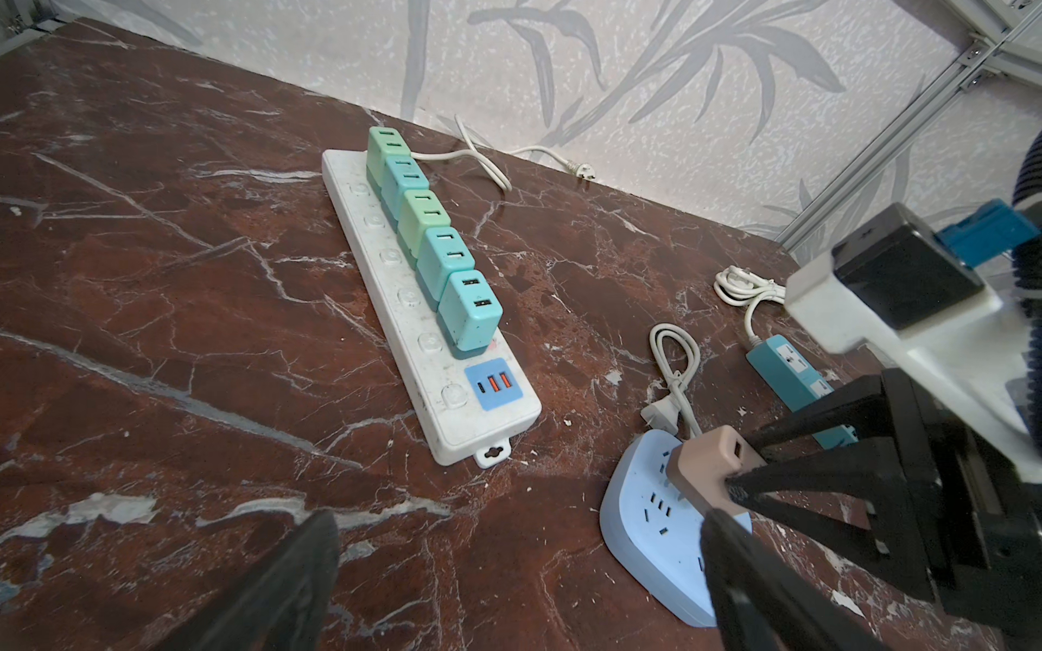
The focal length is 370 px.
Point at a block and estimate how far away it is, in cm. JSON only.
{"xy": [468, 308], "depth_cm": 23.3}
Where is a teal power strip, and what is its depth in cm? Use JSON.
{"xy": [798, 383], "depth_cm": 41.6}
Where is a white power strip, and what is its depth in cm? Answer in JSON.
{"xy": [464, 430], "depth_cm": 23.0}
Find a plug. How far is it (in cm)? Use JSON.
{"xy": [660, 414], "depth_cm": 32.1}
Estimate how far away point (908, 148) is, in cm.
64.7
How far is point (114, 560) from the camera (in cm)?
16.5
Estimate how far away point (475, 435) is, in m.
0.231
